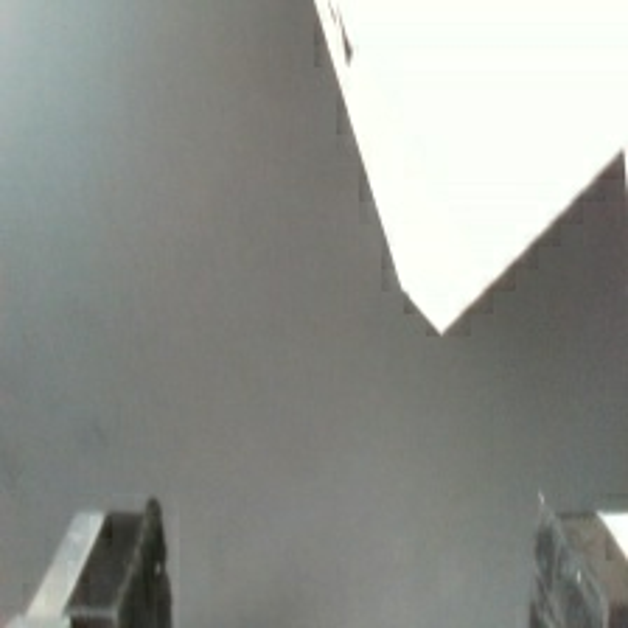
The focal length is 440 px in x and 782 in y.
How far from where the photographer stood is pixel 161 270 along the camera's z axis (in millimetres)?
148

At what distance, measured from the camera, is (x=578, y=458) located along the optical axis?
0.521 ft

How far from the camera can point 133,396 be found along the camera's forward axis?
0.152 metres

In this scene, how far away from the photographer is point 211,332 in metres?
0.150

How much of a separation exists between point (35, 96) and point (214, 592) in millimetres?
111

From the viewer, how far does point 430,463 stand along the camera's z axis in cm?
15.7

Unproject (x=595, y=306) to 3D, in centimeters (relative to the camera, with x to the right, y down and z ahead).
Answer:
(9.6, 0.0, 15.4)

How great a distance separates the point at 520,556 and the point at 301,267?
99 mm

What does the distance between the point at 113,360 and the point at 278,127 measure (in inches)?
2.80

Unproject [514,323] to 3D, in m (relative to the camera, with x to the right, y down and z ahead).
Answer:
(0.068, 0.003, 0.154)

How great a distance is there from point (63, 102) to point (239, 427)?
82 mm

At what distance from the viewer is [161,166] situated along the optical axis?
0.475 feet

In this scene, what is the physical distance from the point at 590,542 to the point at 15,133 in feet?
0.549

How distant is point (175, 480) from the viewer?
155 mm

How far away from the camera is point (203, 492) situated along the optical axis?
15.6cm

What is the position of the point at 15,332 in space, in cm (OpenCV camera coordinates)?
(-10.1, 0.4, 14.8)

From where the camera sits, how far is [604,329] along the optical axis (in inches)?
6.10
